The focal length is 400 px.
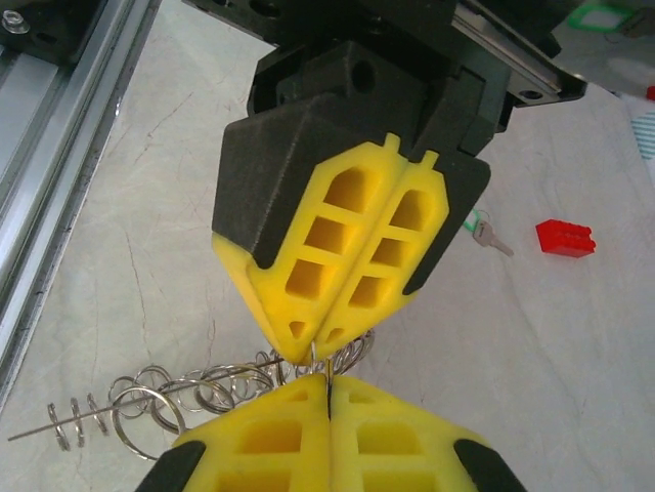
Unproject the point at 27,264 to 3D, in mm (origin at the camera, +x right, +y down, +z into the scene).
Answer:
(-162, 10, 219)

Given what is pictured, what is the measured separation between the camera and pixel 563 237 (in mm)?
422

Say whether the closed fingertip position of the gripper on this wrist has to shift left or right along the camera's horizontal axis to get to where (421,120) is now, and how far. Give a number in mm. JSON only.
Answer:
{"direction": "right", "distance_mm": 20}

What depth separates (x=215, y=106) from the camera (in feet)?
1.010

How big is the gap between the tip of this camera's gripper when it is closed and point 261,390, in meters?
0.170

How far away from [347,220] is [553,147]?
538 mm

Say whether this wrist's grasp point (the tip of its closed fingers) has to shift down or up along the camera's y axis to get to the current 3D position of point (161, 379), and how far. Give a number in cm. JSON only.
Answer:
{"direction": "down", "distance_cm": 4.0}

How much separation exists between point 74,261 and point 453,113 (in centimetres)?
22.4

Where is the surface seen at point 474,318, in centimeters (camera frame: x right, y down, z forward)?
(13.3, 6.2, 35.2)

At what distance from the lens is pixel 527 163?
0.478 meters

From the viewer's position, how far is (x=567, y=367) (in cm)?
38.3

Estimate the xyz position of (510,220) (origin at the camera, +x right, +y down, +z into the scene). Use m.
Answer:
(0.198, -0.028, 0.423)

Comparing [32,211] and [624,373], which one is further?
[624,373]

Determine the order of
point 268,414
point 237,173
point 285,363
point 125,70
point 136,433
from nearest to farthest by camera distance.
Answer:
point 268,414
point 237,173
point 136,433
point 285,363
point 125,70

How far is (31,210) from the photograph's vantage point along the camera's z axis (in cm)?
22.8

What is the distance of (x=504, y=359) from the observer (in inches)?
13.79

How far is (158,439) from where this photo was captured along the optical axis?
21.6 cm

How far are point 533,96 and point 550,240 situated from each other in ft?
1.180

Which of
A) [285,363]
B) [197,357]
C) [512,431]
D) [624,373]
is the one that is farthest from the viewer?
[624,373]

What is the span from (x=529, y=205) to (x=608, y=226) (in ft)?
0.499

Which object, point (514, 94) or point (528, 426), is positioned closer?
point (514, 94)

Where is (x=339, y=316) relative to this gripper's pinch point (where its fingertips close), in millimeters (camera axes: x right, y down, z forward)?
(3, -17, 10)

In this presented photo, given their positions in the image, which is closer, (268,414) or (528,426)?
(268,414)

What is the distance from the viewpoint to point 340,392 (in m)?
0.081

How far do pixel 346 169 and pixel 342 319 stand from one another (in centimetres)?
4.1

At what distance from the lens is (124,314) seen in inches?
9.05

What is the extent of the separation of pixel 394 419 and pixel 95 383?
0.652 ft
